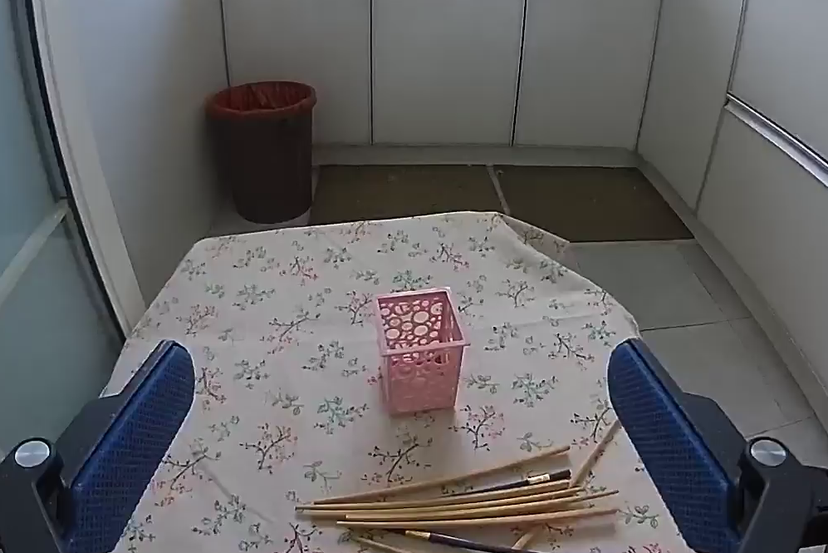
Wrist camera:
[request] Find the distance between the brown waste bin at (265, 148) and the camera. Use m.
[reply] 1.136 m
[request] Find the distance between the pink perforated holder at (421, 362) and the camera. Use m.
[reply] 0.440 m
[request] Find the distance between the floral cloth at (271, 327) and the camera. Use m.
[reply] 0.581 m
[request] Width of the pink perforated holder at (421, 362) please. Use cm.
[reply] 7.3 cm
